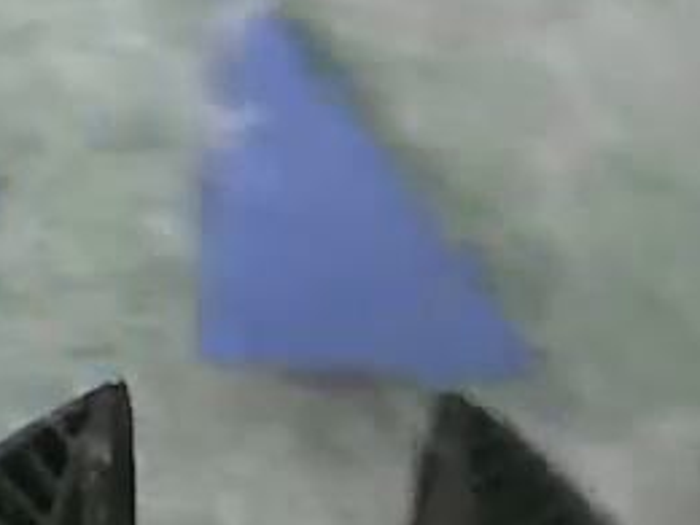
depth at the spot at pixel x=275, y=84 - 155 millimetres
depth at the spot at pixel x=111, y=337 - 170 millimetres
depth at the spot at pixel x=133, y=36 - 153 millimetres
